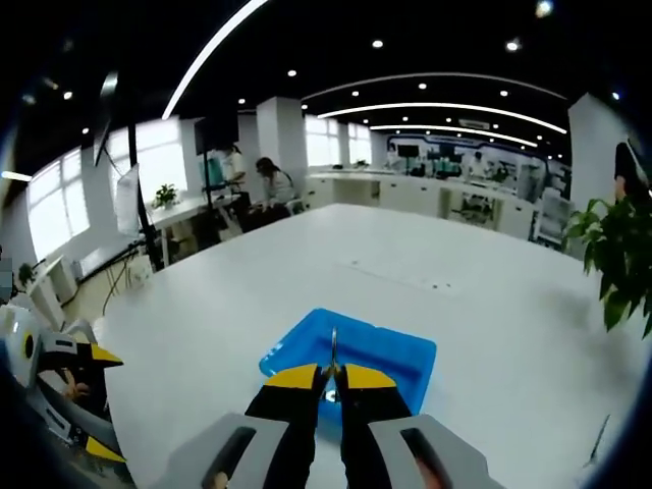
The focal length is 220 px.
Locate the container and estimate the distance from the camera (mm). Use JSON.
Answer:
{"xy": [377, 351], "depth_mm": 256}

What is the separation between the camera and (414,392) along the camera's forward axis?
8.03 inches

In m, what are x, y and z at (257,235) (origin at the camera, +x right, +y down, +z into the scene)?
(-0.258, -0.090, 0.744)

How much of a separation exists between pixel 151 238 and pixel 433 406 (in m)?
0.952

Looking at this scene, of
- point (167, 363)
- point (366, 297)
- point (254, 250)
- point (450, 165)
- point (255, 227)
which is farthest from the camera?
point (450, 165)

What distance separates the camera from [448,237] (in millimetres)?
642

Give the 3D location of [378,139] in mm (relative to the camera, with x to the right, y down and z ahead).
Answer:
(1488, -3646, 5578)

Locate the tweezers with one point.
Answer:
(334, 344)

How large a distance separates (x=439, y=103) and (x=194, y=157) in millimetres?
5123

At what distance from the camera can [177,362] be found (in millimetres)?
246

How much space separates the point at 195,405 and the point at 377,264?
46.1cm

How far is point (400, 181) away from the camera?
7.879 feet

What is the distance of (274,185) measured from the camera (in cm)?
214.6

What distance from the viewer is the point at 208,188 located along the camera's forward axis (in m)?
1.511

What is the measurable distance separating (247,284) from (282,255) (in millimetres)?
157

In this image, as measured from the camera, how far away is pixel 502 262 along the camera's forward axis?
1.541 ft

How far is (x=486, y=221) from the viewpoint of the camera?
10.836 feet

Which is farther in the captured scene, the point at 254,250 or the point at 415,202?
the point at 415,202

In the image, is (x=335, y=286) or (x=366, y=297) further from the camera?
(x=335, y=286)
